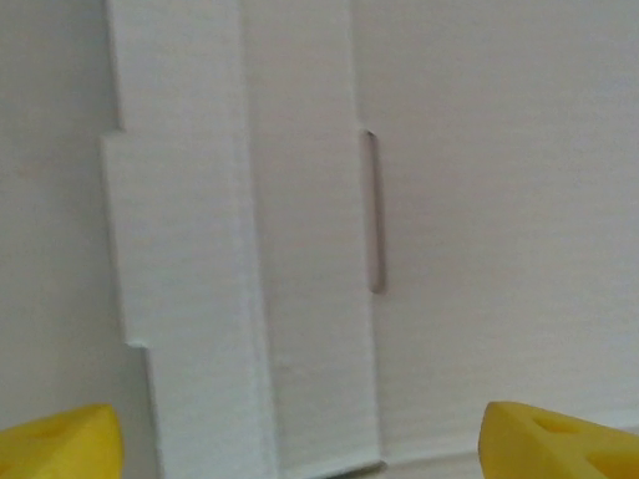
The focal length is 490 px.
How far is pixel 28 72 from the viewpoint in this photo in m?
0.103

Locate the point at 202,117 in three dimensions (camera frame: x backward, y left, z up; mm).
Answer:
(-108, 26, 27)

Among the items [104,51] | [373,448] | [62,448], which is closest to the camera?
[62,448]

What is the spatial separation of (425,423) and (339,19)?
0.104 m

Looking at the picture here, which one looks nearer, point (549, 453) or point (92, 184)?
point (549, 453)

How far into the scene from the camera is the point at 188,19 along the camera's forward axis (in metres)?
0.106

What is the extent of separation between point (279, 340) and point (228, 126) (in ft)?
0.172

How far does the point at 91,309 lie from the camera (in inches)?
4.28

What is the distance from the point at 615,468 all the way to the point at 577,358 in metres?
0.070

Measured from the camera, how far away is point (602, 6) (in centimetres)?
13.1

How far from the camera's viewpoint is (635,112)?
0.444 feet

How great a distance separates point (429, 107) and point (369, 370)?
0.067 metres

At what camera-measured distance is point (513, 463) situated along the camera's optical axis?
0.082 meters

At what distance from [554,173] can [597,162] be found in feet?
0.042

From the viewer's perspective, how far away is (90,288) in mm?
108

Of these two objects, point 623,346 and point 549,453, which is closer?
point 549,453

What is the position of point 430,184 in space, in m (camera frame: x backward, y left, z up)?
(-0.124, -0.028, 0.014)

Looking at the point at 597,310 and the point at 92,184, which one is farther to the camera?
the point at 597,310

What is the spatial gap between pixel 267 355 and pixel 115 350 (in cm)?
3.6

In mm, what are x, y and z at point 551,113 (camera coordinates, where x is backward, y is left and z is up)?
(-130, -60, 33)

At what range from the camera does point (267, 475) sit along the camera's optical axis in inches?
4.75

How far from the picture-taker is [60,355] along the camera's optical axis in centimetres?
10.8

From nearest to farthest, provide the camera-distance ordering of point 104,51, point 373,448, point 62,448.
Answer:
point 62,448 → point 104,51 → point 373,448
